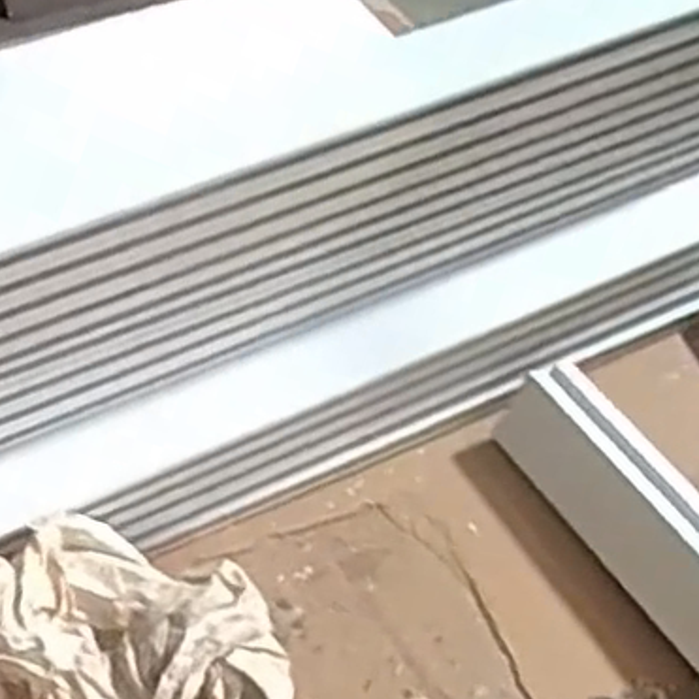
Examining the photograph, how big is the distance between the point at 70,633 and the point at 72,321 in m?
0.152

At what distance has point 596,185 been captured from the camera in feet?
2.334

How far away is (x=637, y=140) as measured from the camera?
0.699m

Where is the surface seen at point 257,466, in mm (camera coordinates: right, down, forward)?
(-53, 68, 622)

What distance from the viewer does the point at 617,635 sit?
60.3cm

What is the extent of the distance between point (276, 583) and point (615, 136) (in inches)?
13.27

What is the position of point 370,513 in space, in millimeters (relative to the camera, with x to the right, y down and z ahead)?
(12, 101, 659)

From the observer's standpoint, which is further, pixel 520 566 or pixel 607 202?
pixel 607 202

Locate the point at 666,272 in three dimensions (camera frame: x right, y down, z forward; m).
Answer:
(0.202, -0.048, 0.708)

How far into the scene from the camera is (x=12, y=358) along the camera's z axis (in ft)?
1.766

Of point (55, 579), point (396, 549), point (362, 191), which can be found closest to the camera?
point (55, 579)

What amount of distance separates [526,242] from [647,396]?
0.141 meters

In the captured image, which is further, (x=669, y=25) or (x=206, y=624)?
(x=669, y=25)

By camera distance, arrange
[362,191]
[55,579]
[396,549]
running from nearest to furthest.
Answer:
[55,579] → [362,191] → [396,549]

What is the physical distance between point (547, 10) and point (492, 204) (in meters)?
0.107

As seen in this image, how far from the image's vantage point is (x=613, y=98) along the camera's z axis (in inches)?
25.46

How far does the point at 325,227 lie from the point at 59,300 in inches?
5.77

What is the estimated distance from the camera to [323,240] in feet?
1.950

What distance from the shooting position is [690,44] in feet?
2.138

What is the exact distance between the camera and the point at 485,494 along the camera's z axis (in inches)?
26.65

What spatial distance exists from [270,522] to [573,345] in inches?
8.99

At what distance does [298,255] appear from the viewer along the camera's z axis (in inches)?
23.42

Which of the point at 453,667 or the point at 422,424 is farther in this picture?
the point at 422,424
